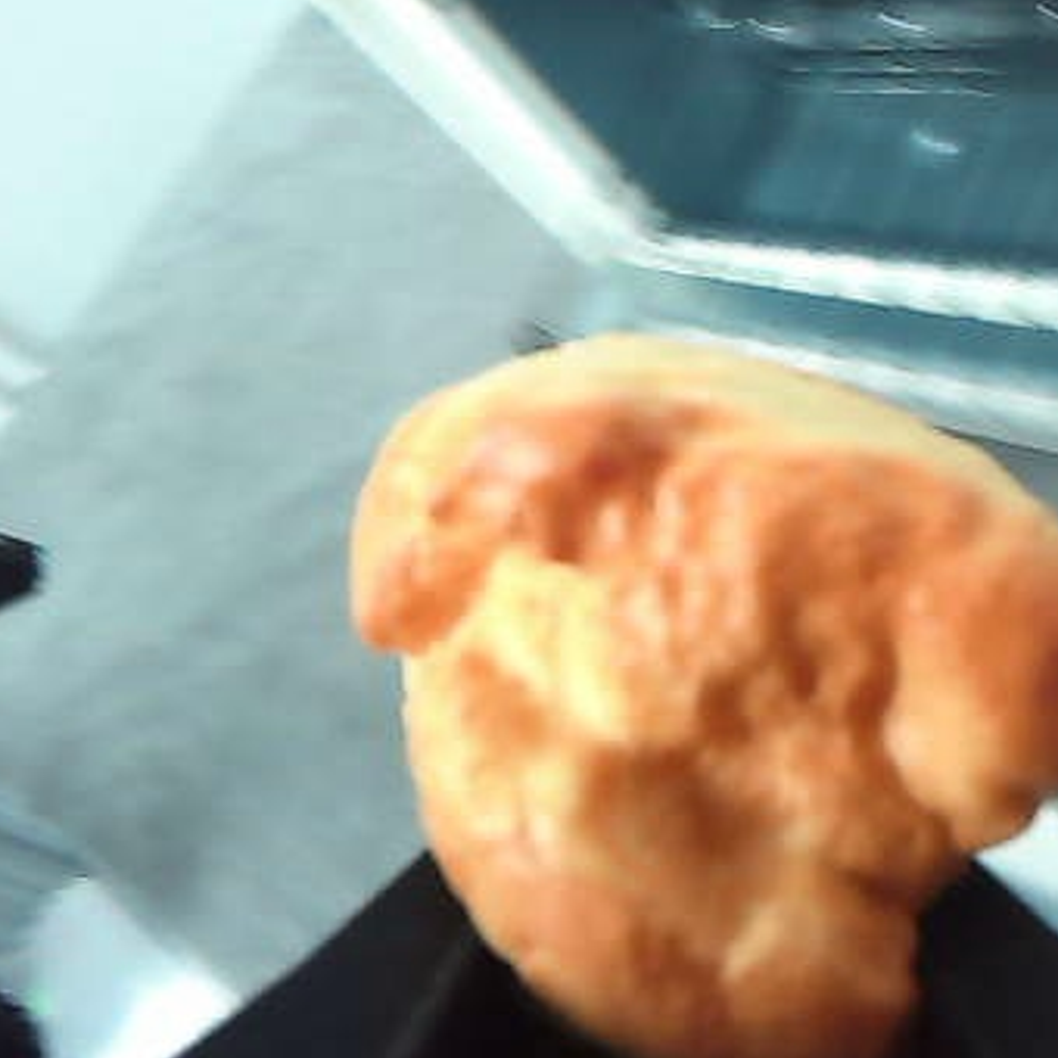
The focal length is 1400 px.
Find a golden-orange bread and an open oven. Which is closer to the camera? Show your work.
Golden-orange bread: at (723, 701), depth ≈ 7.9 cm
Open oven: at (975, 98), depth ≈ 47.9 cm
Comparison: 7.9 < 47.9
Answer: golden-orange bread
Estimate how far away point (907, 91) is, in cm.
49.8
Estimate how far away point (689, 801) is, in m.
0.079
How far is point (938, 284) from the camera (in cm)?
41.9
